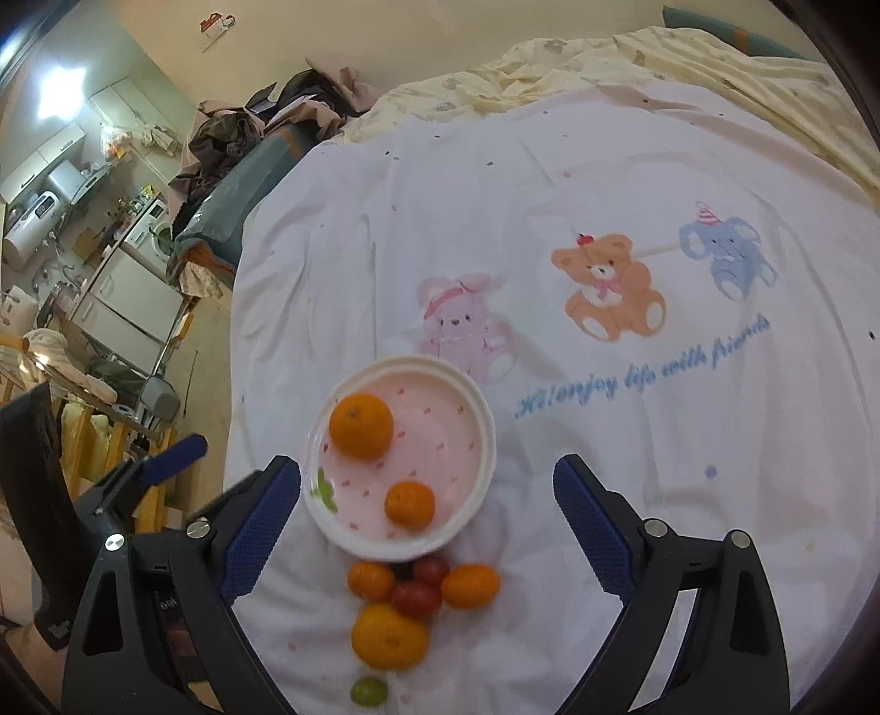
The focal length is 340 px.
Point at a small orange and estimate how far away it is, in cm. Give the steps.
Pixel: (411, 507)
Opposite edges: (386, 494), (434, 513)
Size in pixels = √((434 − 386)² + (513 − 494)²) = 52 px
True size ≈ 4.2 cm
Depth = focal length × true size / size in pixels = 340 × 4.2 / 52 = 27.5 cm
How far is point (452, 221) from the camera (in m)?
0.434
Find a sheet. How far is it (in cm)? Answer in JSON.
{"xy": [680, 296], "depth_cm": 25.4}
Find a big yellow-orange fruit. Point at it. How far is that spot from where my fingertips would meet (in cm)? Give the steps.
Where the fingertips would meet: pixel (429, 459), depth ≈ 12.9 cm
Big yellow-orange fruit: pixel (362, 423), depth ≈ 29.6 cm
Forward = object depth − fingertip depth = 29.6 − 12.9 = 16.7 cm
Right of the fingertips ≈ -5.9 cm
Down from the fingertips ≈ 1.4 cm
Distance = √(forward² + right² + down²) = √(16.7² + (-5.9)² + 1.4²) = 17.8 cm
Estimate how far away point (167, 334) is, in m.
2.015
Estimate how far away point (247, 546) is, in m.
0.071
